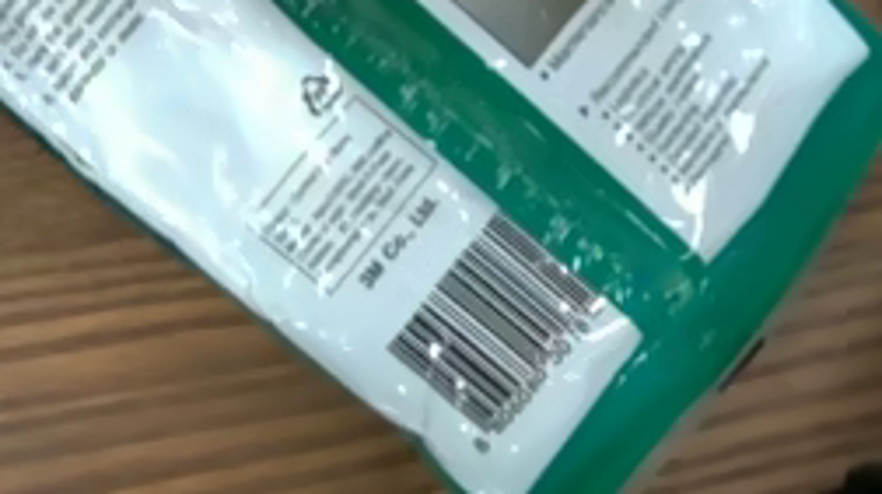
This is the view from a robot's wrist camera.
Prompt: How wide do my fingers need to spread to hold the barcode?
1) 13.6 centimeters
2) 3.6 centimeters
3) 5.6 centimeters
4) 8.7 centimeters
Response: 2

